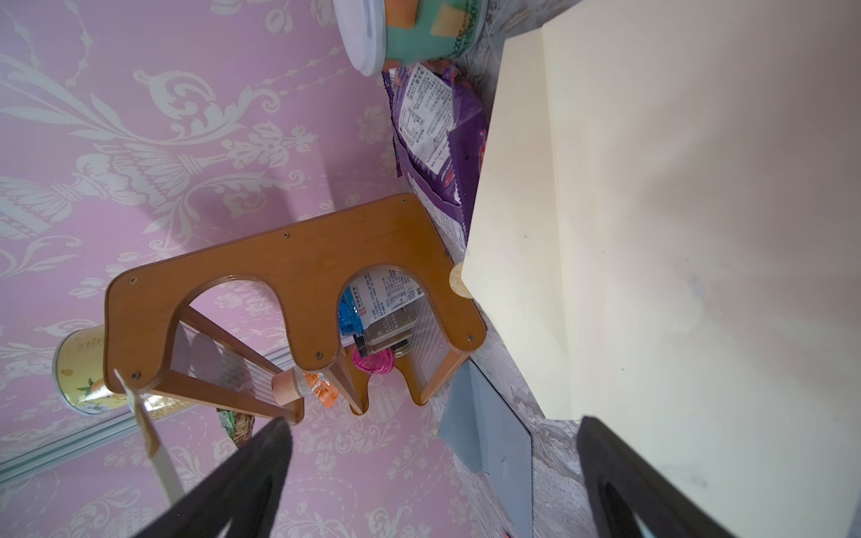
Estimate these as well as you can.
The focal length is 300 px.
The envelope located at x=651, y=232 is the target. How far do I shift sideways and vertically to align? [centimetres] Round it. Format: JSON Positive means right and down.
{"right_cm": 9, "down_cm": -4}
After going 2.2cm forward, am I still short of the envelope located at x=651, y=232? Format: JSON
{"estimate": true}
